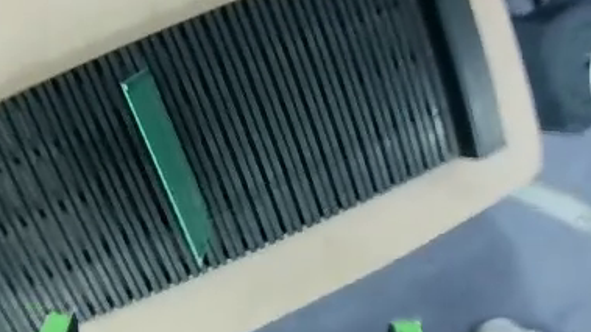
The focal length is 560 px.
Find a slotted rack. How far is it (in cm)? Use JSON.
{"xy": [348, 83], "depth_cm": 40.2}
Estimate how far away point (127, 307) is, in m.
0.43
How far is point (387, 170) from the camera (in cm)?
42.5
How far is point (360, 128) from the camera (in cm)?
41.1
